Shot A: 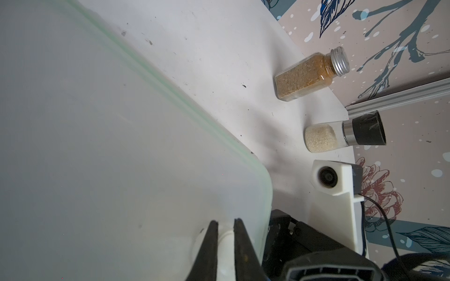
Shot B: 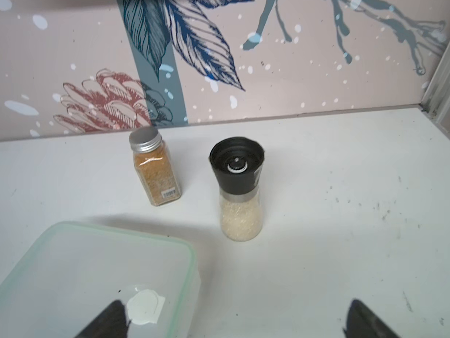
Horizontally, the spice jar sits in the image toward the left.
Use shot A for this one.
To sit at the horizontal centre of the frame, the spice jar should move left.
